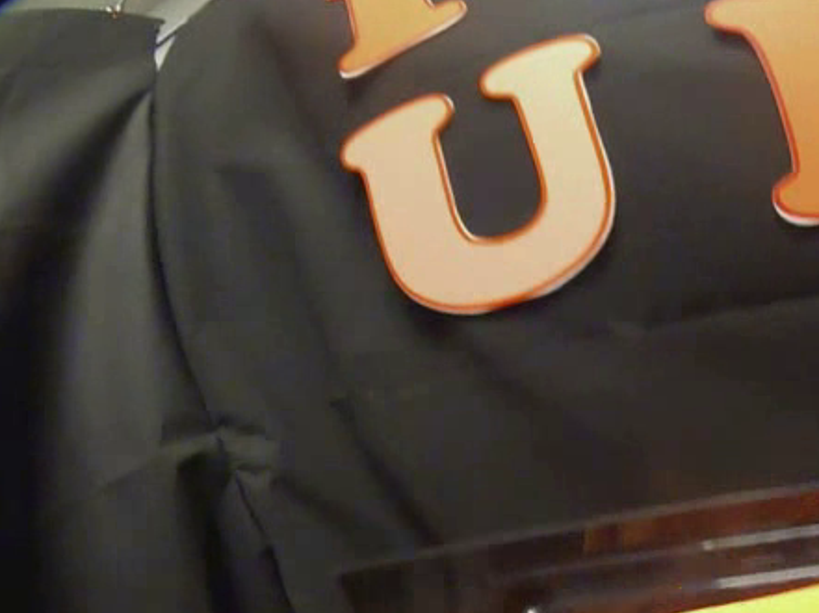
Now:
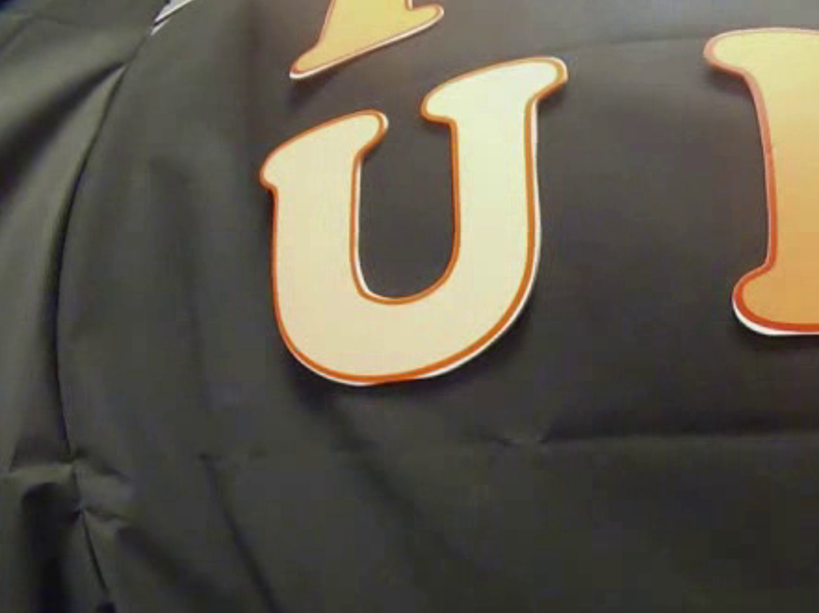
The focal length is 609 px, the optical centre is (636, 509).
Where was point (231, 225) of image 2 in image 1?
[318, 209]
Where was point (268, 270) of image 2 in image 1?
[373, 237]
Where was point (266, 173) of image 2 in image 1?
[348, 159]
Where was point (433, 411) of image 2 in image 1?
[546, 322]
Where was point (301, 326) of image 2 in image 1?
[416, 275]
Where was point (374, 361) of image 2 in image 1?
[490, 290]
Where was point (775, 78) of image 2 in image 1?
[767, 30]
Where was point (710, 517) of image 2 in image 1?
[790, 373]
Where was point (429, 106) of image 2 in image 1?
[488, 86]
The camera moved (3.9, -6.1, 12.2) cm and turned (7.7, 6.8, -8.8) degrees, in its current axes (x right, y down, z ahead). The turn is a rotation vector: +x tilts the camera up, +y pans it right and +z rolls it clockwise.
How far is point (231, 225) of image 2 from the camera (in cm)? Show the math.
Match in image 1: (318, 209)
Lens distortion: too large to triangulate
Depth by eye ≈ 47.1 cm
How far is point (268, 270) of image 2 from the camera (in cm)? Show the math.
Match in image 1: (373, 237)
Lens distortion: too large to triangulate
Depth by eye ≈ 48.0 cm
